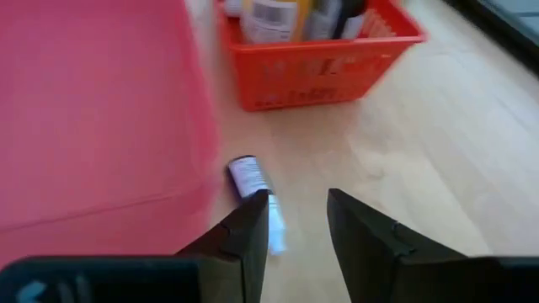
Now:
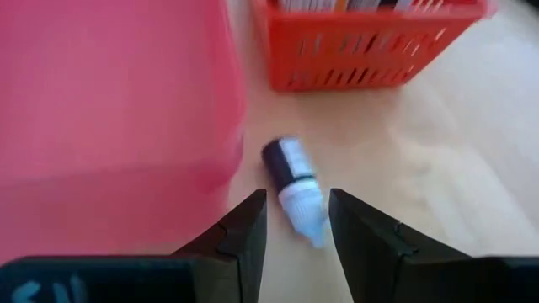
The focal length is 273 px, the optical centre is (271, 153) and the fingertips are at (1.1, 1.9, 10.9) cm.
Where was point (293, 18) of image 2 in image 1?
[256, 50]
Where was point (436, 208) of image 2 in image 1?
[391, 208]
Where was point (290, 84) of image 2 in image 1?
[257, 105]
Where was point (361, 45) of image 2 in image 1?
[318, 68]
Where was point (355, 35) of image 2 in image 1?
[312, 60]
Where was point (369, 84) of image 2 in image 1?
[328, 100]
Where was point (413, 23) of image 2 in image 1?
[361, 47]
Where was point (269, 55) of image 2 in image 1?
[236, 81]
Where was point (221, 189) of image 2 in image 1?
[198, 215]
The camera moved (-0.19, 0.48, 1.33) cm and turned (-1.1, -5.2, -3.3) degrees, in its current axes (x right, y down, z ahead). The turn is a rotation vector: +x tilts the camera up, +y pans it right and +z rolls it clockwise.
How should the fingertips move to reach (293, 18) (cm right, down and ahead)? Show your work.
In image 1: (256, 50)
Lens distortion: small
Without the rotation = (256, 50) rotated by (1.1, 5.2, 3.3) degrees = (287, 44)
Disparity in y = 44 − 18 = 26 px
Pixels from centre = 44 − 153 = -109 px
Depth = (focal length × move down − pixels from centre × move ahead) / disparity = (273 × 0.48 − (-109) × 1.33) / 26 = (131.04 − (-144.97)) / 26 = 276.01 / 26 = 10.6 cm
Right of the camera = (x − centre x) × depth / focal length = (293 − 271) × 10.6 / 273 = 0.9 cm
Down from the camera = (y − centre y) × depth / focal length = (18 − 153) × 10.6 / 273 = -5.2 cm
From the fingertips = (right, down, depth) − fingertips = (0.9, -5.2, 10.6) − (1.1, 1.9, 10.9) = (-0.2, -7.1, -0.3) cm
Between the fingers? no
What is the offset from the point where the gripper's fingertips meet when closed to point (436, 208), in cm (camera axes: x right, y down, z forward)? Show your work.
In image 1: (391, 208)
Lens distortion: small
Without the rotation = (391, 208) rotated by (1.1, 5.2, 3.3) degrees = (418, 213)
Disparity in x = 418 − 436 = -18 px
Pixels from centre = 418 − 271 = 147 px
Depth = (focal length × move right − pixels from centre × move ahead) / disparity = (273 × (-0.19) − 147 × 1.33) / (-18) = (-51.87 − 195.51) / (-18) = -247.38 / (-18) = 13.7 cm
Right of the camera ≈ 8.4 cm
Down from the camera ≈ 2.8 cm
From the fingertips = (right, down, depth) − fingertips = (8.4, 2.8, 13.7) − (1.1, 1.9, 10.9) = (7.3, 0.9, 2.8) cm
Between the fingers? no
